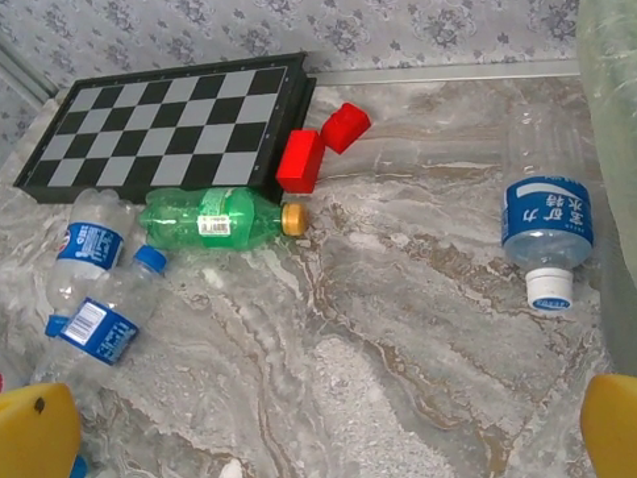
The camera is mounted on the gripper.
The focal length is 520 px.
Question: If the arm must stay on the far side of the blue-labelled bottle @ (x=549, y=236) from the green plastic bottle @ (x=219, y=216), which side of the blue-labelled bottle @ (x=549, y=236) should it be on, right or left?
A: right
B: left
Answer: A

Question: Does nudging the blue-labelled bottle @ (x=549, y=236) on its right side, as the camera sees it, move it farther or closer, relative to the green plastic bottle @ (x=219, y=216)?
A: farther
B: closer
Answer: B

